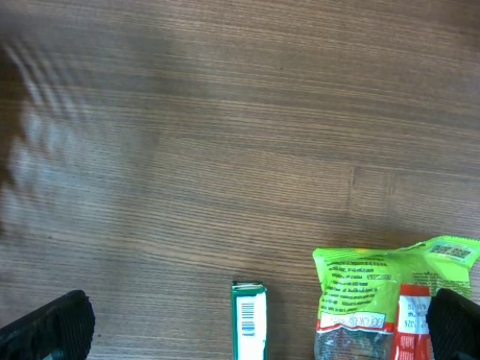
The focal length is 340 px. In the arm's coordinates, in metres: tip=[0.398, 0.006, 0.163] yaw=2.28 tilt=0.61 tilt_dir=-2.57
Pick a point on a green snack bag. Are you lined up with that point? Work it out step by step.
Green snack bag: at (364, 274)
Going straight down, the gripper lands at: (240, 262)
Gap right in the image ≈ 0.087 m
Gap up in the image ≈ -0.006 m
Image right, in the arm's axes = (cos(yaw), sin(yaw)) = (cos(2.28), sin(2.28)) = (-0.651, 0.759)
Image up, in the arm's axes = (-sin(yaw), cos(yaw)) = (-0.759, -0.651)
Move = gap right × image right + gap up × image up = 0.087 × (-0.651, 0.759) + (-0.006) × (-0.759, -0.651) = (-0.052, 0.070) m
New position = tip + move = (0.398, 0.006) + (-0.052, 0.070) = (0.346, 0.076) m
Length of the move = √((-0.052)² + 0.070²) = 0.087 m
Lined up (within 0.02 m)? 0.087 ≥ 0.02, so no
